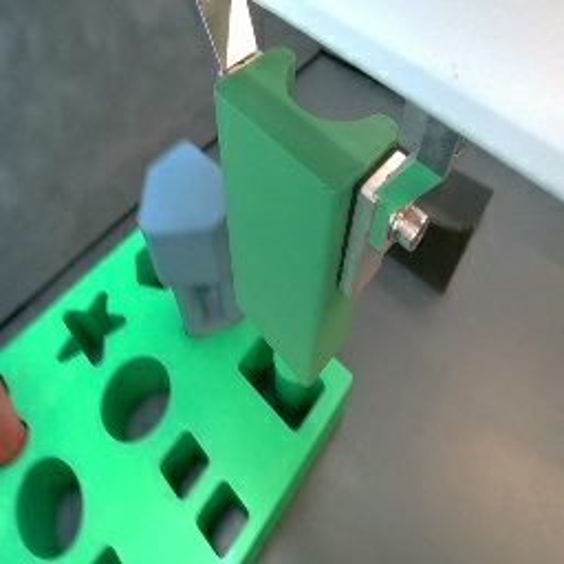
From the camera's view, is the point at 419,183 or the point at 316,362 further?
the point at 316,362

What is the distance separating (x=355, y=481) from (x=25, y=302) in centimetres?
35.7

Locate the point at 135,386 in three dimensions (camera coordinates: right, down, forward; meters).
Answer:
(-0.122, 0.067, 0.300)

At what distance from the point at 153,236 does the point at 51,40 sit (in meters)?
0.30

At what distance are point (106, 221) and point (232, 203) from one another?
304mm

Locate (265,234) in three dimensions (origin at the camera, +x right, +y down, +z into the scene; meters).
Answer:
(-0.004, -0.016, 0.150)

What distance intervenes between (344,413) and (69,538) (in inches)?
9.16

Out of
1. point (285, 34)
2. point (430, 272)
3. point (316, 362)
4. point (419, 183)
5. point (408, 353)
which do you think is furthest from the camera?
point (285, 34)

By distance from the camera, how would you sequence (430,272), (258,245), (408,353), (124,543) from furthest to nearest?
(430,272) > (408,353) > (124,543) > (258,245)

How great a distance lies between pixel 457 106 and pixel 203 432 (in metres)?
0.23

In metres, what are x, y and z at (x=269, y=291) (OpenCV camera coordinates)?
(-0.003, 0.003, 0.171)

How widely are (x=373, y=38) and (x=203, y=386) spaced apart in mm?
231

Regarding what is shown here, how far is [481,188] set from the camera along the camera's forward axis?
38.3cm

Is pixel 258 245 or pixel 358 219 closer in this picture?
pixel 358 219

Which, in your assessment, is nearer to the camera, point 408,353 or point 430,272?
point 408,353

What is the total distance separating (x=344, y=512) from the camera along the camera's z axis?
0.27 meters

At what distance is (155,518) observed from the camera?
225mm

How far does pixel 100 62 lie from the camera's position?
15.71 inches

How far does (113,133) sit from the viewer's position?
40.7cm

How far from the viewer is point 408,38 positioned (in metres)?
0.07

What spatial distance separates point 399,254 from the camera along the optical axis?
1.237ft

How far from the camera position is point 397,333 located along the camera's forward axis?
0.34 metres

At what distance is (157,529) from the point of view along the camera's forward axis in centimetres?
22.2
